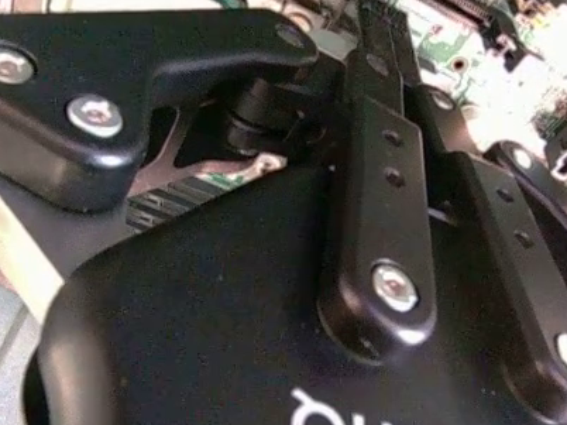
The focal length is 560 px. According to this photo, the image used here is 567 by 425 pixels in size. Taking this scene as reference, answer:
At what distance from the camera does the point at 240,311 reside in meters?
0.060

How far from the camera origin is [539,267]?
3.09 inches

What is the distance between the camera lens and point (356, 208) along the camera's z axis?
72 mm

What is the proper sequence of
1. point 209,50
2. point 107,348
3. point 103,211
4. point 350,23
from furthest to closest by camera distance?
1. point 350,23
2. point 209,50
3. point 103,211
4. point 107,348

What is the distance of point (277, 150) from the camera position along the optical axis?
108 millimetres

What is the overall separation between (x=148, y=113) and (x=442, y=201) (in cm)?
5.0

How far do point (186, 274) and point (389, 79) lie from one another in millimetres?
67

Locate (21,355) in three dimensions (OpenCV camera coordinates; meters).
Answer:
(-0.083, 0.045, 0.181)

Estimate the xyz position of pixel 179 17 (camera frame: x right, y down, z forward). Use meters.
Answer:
(-0.018, -0.033, 0.098)

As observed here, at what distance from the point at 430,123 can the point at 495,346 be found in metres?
0.051

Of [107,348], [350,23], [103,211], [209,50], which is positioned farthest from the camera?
[350,23]

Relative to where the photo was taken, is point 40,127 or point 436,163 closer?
point 40,127

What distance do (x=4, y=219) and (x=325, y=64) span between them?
0.071 meters

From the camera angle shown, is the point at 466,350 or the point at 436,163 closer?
the point at 466,350

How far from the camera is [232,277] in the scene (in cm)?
6.4

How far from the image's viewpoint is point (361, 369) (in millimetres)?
60

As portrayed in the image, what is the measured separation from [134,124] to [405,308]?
0.136 feet

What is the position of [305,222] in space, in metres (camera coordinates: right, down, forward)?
(0.003, 0.001, 0.076)

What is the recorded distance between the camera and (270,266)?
0.067m

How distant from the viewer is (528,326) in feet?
0.220

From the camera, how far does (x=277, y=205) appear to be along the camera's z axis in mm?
76
